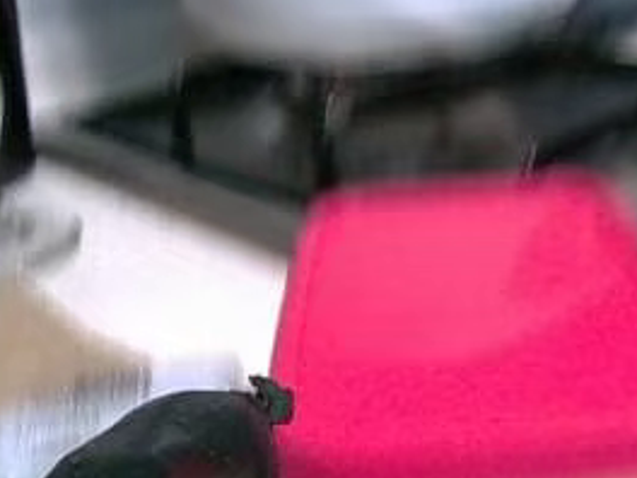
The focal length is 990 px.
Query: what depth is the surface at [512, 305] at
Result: 15.7 centimeters
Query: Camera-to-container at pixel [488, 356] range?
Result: 14.3 centimeters
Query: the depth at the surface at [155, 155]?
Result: 43.8 centimeters
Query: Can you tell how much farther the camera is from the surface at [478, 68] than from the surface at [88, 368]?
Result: 18.0 centimeters
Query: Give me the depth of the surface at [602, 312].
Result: 15.1 centimeters
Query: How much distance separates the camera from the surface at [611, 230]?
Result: 17.9 centimeters
